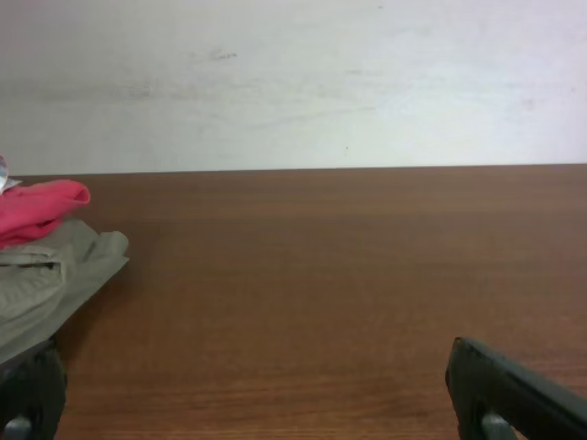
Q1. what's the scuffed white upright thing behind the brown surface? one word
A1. wall

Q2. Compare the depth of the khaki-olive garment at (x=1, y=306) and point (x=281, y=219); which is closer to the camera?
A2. the khaki-olive garment at (x=1, y=306)

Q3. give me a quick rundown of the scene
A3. A mostly bare brown wooden surface sits against a scuffed white wall. Some crumpled red and grey-green fabric is bunched at the left edge. Dark gripper fingers show in the two bottom corners.

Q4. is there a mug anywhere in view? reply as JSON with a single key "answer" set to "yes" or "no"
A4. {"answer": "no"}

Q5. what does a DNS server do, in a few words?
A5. translates domain names to IP addresses

